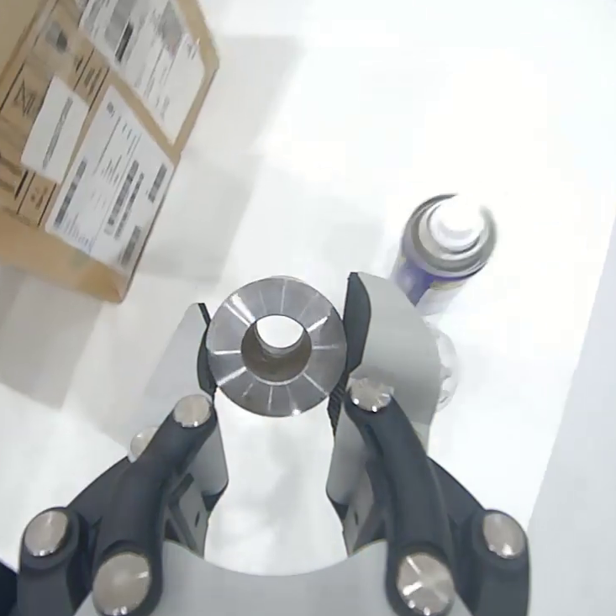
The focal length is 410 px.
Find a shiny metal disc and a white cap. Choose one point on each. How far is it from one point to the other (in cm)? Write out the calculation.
Shiny metal disc: at (269, 380), depth ≈ 10.8 cm
White cap: at (456, 223), depth ≈ 18.5 cm
Difference across the image ≈ 10.1 cm
Depth difference = 18.5 − 10.8 = 7.7 cm
Distance = √(difference across the image² + depth difference²) = √(10.1² + 7.7²) = 12.7 cm
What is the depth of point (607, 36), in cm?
29.5
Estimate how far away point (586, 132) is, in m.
0.284
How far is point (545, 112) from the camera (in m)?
0.292
